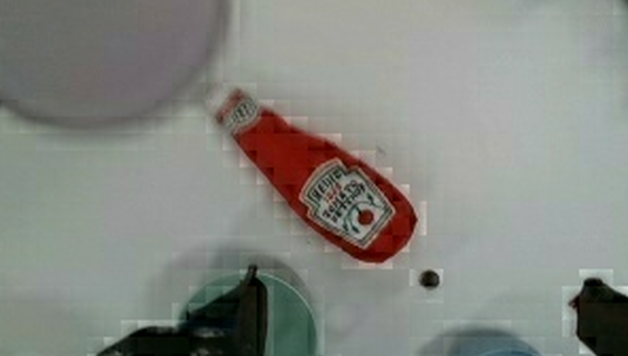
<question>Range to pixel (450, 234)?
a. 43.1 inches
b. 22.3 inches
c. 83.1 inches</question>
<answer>b</answer>
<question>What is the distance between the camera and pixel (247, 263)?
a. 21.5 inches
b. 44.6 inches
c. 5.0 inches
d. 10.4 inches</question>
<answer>a</answer>
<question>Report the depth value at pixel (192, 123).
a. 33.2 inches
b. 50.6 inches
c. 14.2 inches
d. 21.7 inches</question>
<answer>d</answer>
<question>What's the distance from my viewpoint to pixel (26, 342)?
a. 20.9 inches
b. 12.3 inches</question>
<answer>a</answer>
